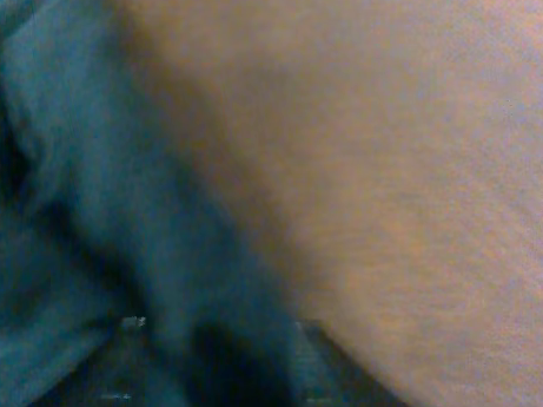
Q1. How far is the cloth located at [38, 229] from me, looking through this camera in cm?
A1. Approximately 12.5 centimeters.

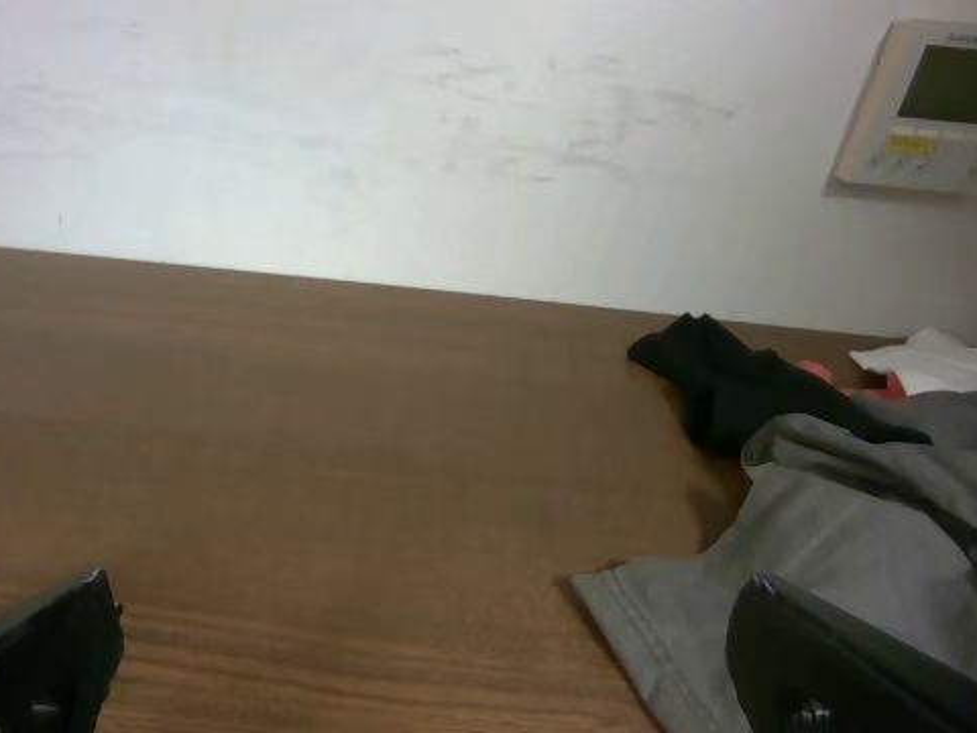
Q2. How far is the grey garment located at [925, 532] from me, looking through this camera in cm?
A2. Approximately 29.9 centimeters.

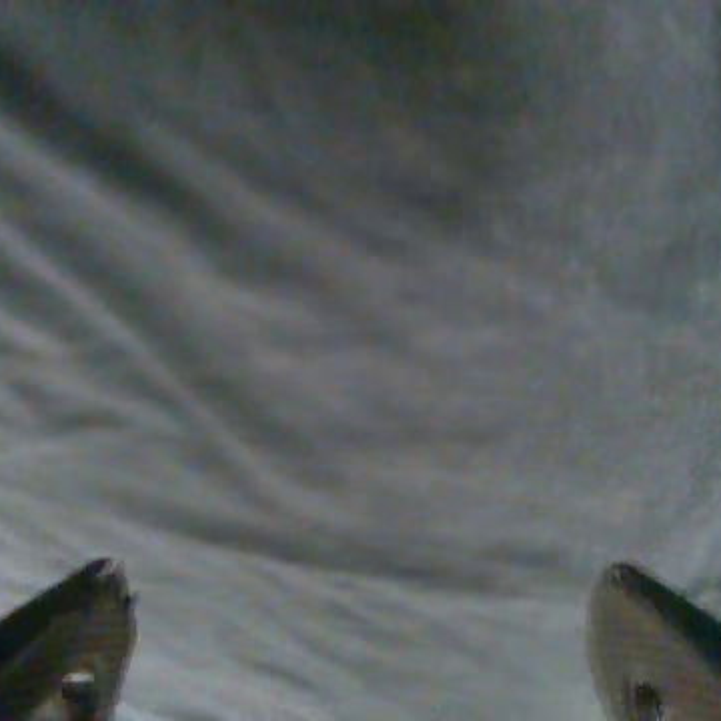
Q3. How far is the fabric located at [363, 309] from me, looking through this camera in cm?
A3. Approximately 17.9 centimeters.

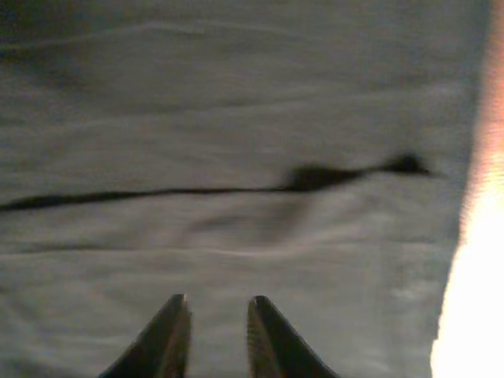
Q4. How far is the grey cloth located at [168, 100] from me, looking through this camera in cm?
A4. Approximately 18.7 centimeters.

